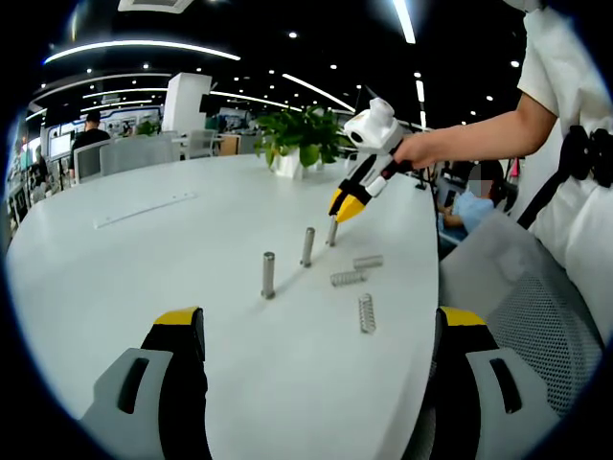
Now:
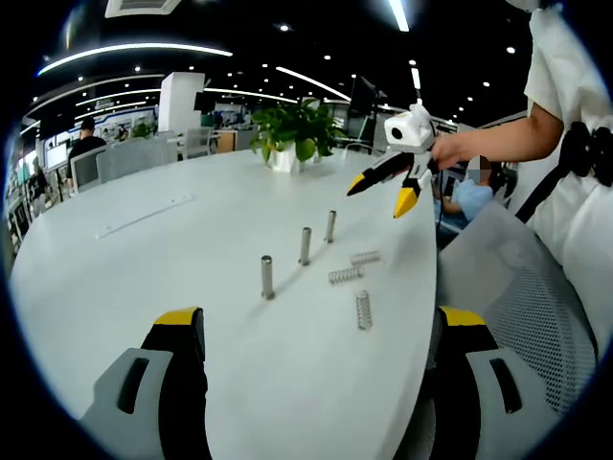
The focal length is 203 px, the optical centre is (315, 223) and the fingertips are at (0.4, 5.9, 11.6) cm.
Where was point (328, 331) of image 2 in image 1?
[330, 333]
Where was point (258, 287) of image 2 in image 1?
[258, 285]
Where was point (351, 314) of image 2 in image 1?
[353, 317]
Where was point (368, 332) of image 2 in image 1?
[371, 335]
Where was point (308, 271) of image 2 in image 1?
[310, 273]
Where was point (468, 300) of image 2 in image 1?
[470, 305]
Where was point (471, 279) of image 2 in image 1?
[473, 286]
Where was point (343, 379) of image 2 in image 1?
[345, 383]
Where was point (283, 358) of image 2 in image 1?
[283, 359]
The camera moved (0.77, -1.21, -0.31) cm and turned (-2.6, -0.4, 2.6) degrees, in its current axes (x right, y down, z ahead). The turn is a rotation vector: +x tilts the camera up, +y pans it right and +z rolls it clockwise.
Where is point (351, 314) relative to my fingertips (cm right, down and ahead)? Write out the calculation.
Same point in image 1: (353, 317)
Lens distortion: small
Corrected for the turn = (353, 317) rotated by (2.6, 0.4, -2.6) degrees = (358, 304)
Shift in y = 304 - 314 = -10 px
Pixels from centre = 304 - 223 = 81 px
Depth = (focal length × move down - pixels from centre × move ahead) / shift = (203 × (-1.21) - 81 × (-0.31)) / (-10) = (-245.63 - (-25.11)) / (-10) = -220.52 / (-10) = 22.1 cm
Right of the camera ≈ 4.3 cm
Down from the camera ≈ 10.8 cm
Offset = (right, down, depth) - fingertips = (4.3, 10.8, 22.1) - (0.4, 5.9, 11.6) = (3.9, 4.9, 10.5) cm
Between the fingers? no
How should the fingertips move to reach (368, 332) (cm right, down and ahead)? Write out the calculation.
Same point in image 1: (371, 335)
Lens distortion: large, but it mostly cancels out here
Corrected for the turn = (371, 335) rotated by (2.6, 0.4, -2.6) degrees = (376, 321)
Shift in y = 321 - 332 = -11 px
Pixels from centre = 321 - 223 = 98 px
Depth = (focal length × move down - pixels from centre × move ahead) / shift = (203 × (-1.21) - 98 × (-0.31)) / (-11) = (-245.63 - (-30.38)) / (-11) = -215.25 / (-11) = 19.6 cm
Right of the camera ≈ 5.9 cm
Down from the camera ≈ 12.0 cm
Offset = (right, down, depth) - fingertips = (5.9, 12.0, 19.6) - (0.4, 5.9, 11.6) = (5.5, 6.1, 8.0) cm
Between the fingers? no
